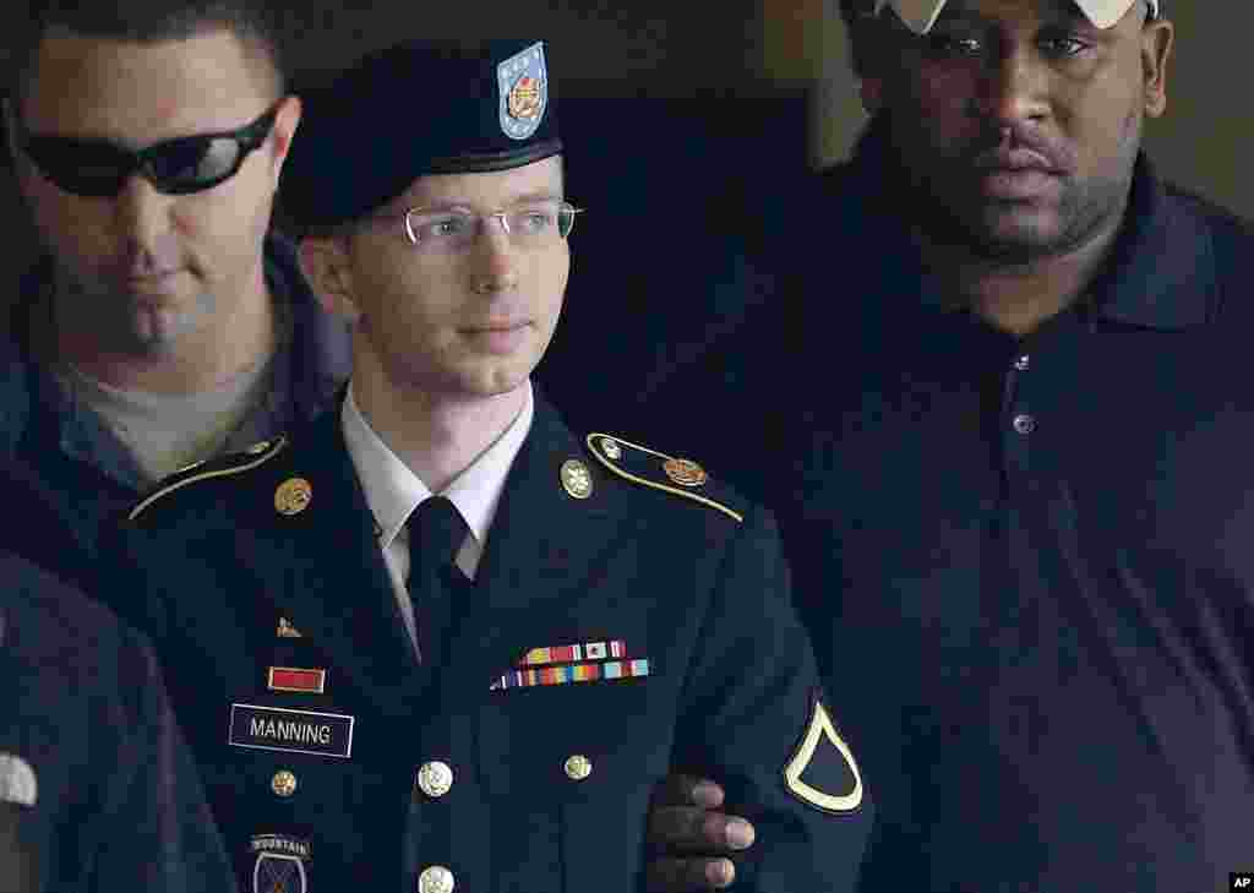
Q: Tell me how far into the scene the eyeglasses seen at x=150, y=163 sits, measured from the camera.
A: ~2.53 m
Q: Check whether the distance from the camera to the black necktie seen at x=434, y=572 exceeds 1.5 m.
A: Yep
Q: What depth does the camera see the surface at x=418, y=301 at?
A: ~2.28 m
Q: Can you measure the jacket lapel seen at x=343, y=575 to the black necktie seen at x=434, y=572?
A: ~0.06 m
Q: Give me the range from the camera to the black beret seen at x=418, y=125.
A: ~2.28 m
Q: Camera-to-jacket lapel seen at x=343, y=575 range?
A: ~2.33 m
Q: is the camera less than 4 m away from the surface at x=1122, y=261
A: Yep
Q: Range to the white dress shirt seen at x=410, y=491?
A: ~2.31 m
